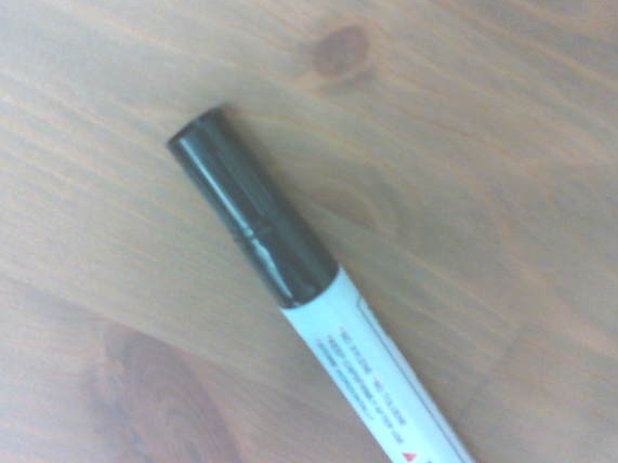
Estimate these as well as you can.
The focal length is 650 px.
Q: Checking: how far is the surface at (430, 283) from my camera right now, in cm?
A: 14.7 cm
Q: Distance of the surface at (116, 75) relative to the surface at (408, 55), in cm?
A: 5.7 cm
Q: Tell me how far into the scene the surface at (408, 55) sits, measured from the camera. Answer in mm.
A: 129 mm
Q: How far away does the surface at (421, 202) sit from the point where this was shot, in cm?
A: 14.0 cm
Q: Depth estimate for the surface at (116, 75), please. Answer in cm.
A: 12.5 cm
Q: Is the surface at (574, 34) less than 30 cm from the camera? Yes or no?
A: yes
